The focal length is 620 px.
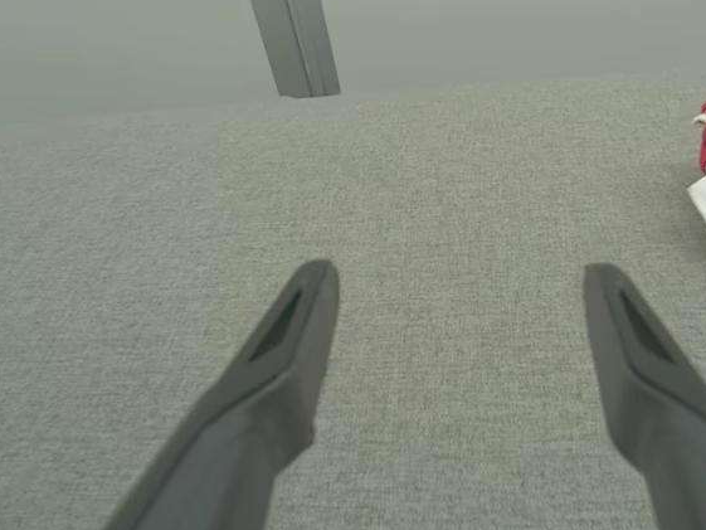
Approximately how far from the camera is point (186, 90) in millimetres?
754

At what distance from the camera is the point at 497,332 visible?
0.734 feet

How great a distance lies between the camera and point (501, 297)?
0.24 m

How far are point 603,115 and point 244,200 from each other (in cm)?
20.4

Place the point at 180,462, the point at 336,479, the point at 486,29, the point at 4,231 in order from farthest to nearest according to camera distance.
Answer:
the point at 486,29 > the point at 4,231 > the point at 336,479 > the point at 180,462

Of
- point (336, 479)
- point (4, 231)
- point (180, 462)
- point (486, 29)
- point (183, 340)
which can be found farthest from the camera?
point (486, 29)

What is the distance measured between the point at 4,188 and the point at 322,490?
30.1cm

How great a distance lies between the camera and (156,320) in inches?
10.62

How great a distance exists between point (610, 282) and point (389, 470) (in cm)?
12.0

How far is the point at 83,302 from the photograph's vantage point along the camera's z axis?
0.29 meters

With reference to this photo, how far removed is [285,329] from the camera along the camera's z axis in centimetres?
9.6

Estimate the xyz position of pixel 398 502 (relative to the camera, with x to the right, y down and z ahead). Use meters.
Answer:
(0.014, 0.069, 0.186)

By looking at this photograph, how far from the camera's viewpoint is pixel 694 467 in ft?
0.22

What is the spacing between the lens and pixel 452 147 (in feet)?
1.09

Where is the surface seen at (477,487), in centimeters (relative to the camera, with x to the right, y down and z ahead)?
(3.7, 6.5, 18.4)

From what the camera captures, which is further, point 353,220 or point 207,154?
point 207,154

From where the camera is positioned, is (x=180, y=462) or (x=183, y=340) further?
(x=183, y=340)

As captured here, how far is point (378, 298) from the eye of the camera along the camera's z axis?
9.84 inches

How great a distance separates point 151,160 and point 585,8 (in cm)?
47.6

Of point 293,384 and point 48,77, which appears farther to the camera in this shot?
point 48,77

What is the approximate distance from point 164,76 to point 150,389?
58.9cm

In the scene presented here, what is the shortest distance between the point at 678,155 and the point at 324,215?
177mm

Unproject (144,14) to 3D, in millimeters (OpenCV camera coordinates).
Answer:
(-229, -277, 704)
